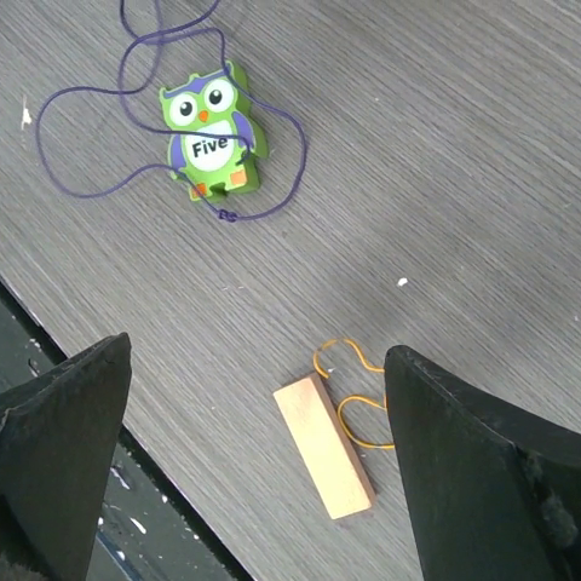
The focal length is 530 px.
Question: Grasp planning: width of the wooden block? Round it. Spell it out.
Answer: One inch

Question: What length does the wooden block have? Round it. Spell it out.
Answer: Three inches

